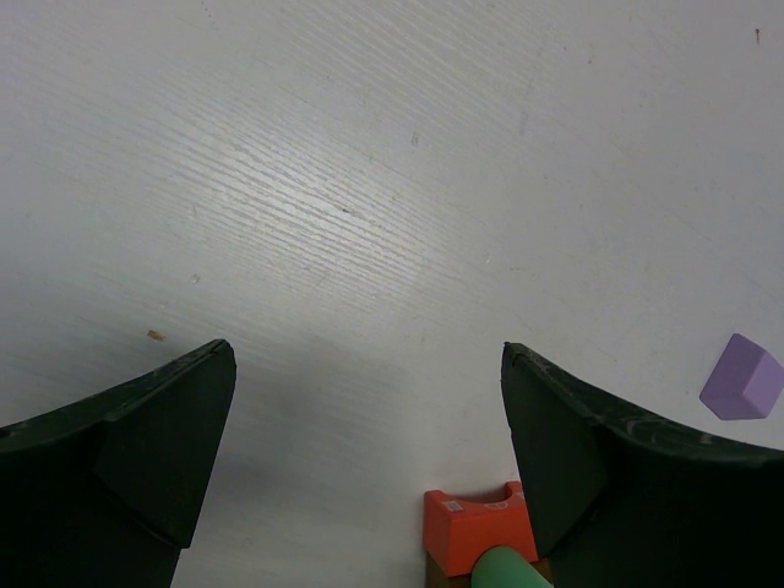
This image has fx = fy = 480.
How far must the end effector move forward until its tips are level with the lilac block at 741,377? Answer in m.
about 0.071 m
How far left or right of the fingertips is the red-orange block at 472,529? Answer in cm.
right: 4.8 cm
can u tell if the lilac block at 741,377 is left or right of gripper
right
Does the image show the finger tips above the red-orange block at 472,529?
yes
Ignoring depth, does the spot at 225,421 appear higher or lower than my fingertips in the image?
lower
